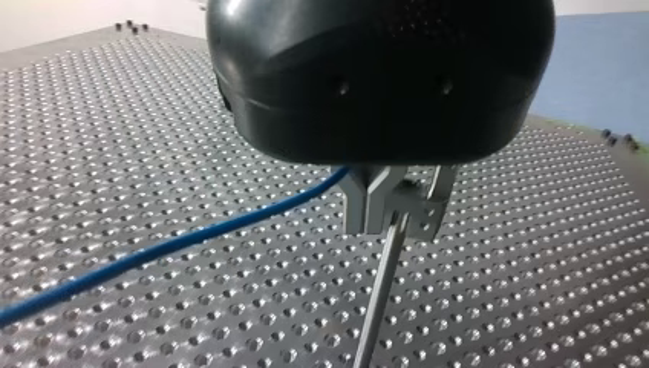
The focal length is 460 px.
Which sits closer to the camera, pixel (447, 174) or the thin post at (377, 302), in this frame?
Pixel (447, 174)

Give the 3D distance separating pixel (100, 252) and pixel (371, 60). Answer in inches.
11.1 inches

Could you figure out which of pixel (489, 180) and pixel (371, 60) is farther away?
Pixel (489, 180)

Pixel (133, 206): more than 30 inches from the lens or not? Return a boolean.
False

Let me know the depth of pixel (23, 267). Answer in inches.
11.1 inches

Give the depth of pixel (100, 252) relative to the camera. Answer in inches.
12.0 inches

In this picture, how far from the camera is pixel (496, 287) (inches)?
13.1 inches

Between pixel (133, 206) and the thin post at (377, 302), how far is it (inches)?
8.7 inches

